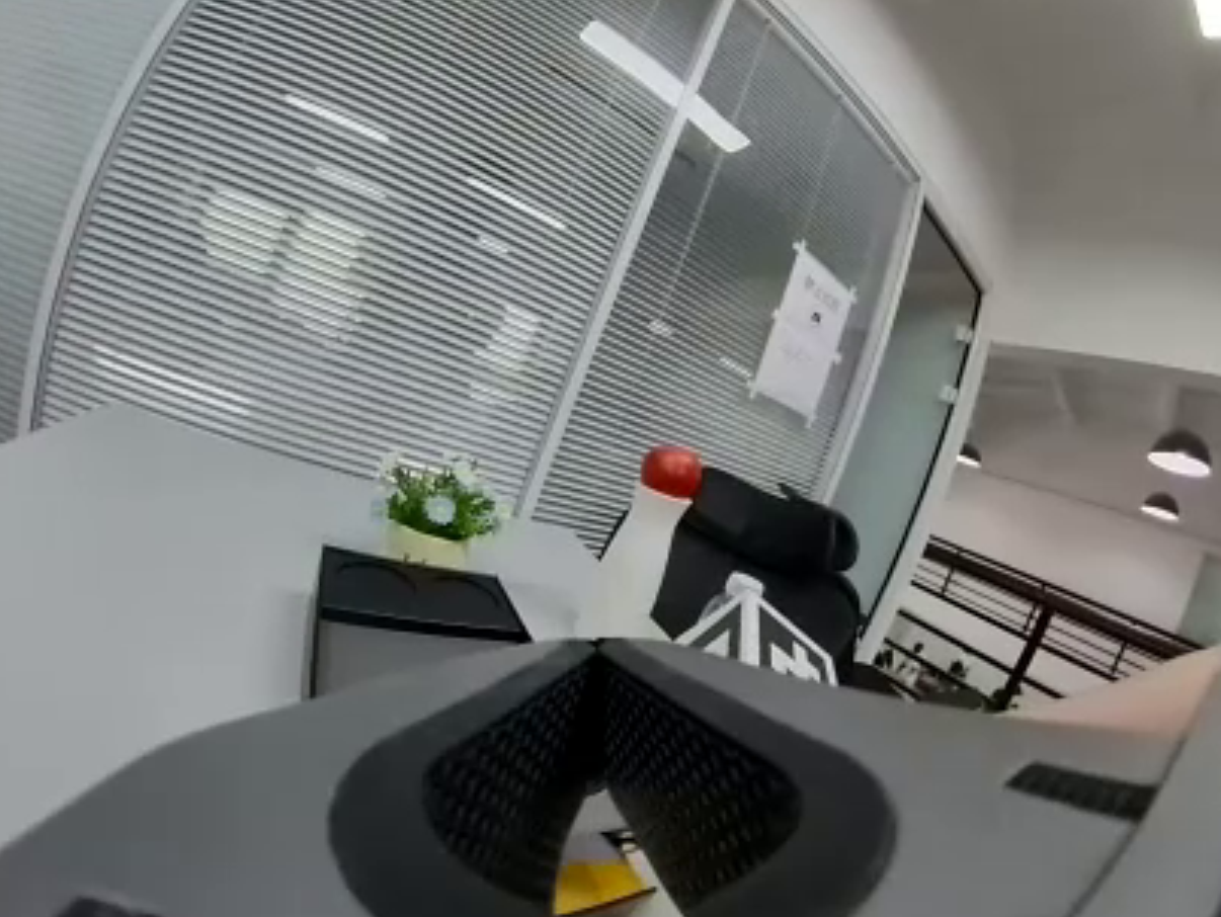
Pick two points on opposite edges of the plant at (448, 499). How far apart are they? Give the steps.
Actual size ≈ 14.7 cm
Endpoints: (381, 499), (493, 499)
Apparent size = 493 − 381 = 112 px
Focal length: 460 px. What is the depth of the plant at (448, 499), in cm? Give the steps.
Distance from the camera = focal length × actual size ÷ apparent size = 460 × 14.7 ÷ 112 = 60.4 cm
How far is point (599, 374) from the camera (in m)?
1.113
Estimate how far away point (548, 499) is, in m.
1.107
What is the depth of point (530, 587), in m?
0.705
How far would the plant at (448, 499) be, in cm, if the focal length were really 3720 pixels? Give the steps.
Distance from the camera = focal length × actual size ÷ apparent size = 3720 × 14.7 ÷ 112 = 488.2 cm
